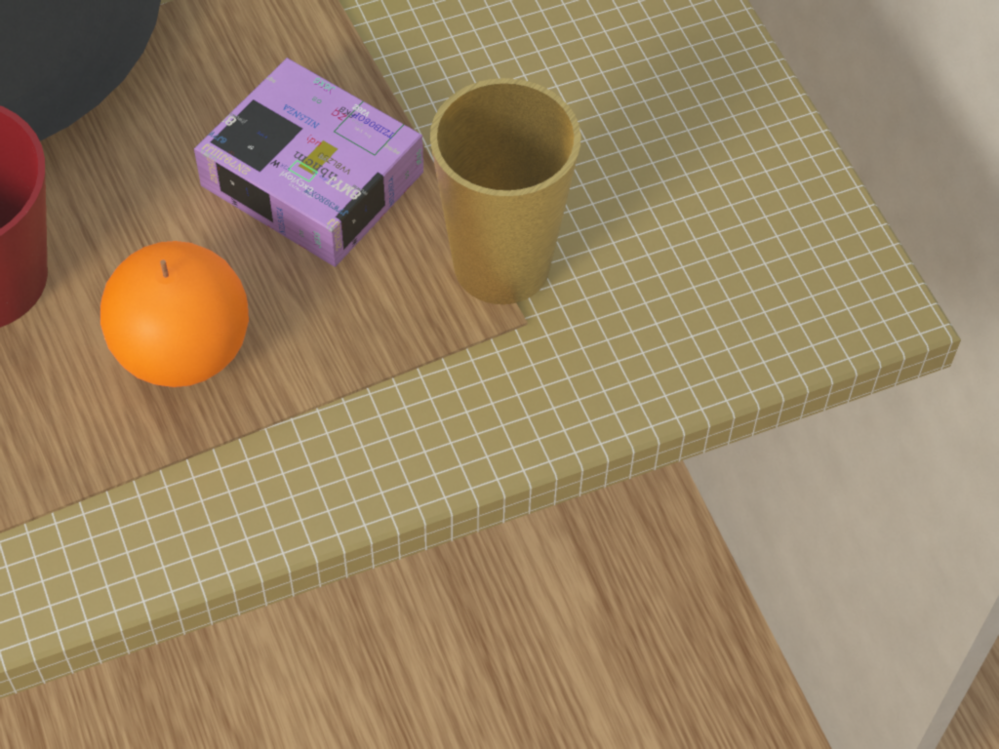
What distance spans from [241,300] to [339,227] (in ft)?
0.221

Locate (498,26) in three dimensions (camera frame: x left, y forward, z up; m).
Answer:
(0.001, 1.016, 0.182)

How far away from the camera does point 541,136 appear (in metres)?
0.883

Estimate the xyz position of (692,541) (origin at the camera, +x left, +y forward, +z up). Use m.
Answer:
(-0.172, 1.732, -0.149)

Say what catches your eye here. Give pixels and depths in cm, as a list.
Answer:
- box (310, 161): 92.5 cm

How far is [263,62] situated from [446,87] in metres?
0.095

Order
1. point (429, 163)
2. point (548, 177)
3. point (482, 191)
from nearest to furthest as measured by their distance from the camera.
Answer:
point (482, 191)
point (548, 177)
point (429, 163)

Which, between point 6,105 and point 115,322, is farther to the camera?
point 6,105

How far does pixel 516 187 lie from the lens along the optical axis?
917 mm

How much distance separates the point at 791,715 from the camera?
5.400ft

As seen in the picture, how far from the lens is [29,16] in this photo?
3.301 ft

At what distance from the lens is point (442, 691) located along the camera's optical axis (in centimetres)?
165.3

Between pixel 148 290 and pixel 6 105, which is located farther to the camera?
pixel 6 105

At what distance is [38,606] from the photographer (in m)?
0.836

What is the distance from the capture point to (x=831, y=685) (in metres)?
1.580

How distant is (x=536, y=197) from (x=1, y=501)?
0.271 meters

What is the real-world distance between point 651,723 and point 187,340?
35.02 inches

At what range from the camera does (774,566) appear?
1623 mm
